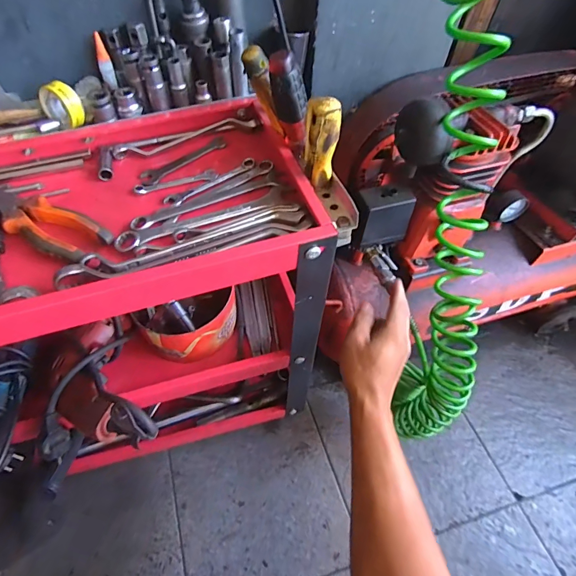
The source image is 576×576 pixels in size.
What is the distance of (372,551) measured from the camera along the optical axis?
0.362m

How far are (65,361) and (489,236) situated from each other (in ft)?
2.374

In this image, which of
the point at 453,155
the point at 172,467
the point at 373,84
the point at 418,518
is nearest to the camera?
the point at 418,518

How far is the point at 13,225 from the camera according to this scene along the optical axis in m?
0.352

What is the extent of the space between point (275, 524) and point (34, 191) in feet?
2.161

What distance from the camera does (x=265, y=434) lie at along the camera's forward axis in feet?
2.515

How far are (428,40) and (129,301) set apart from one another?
0.549 metres

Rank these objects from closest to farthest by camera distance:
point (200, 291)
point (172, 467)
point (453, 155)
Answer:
point (200, 291), point (453, 155), point (172, 467)

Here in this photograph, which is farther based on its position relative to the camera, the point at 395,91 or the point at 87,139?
the point at 395,91

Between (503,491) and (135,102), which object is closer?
(135,102)

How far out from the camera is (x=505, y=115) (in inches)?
18.84

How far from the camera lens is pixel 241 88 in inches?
18.15

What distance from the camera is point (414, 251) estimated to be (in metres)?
0.603

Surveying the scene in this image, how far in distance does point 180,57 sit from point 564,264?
0.733m

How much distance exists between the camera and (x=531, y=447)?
2.587 feet

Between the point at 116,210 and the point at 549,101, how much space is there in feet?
2.447

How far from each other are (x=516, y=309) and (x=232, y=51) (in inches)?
26.94

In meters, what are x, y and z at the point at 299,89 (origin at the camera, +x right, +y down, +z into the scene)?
(0.009, -0.196, 0.352)

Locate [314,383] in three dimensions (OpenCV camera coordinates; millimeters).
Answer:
(52, 202, 838)

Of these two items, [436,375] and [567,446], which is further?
[567,446]

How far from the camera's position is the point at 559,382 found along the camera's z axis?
34.27 inches

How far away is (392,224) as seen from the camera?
0.562m

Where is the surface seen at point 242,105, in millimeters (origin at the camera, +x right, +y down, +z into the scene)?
(-62, -243, 467)
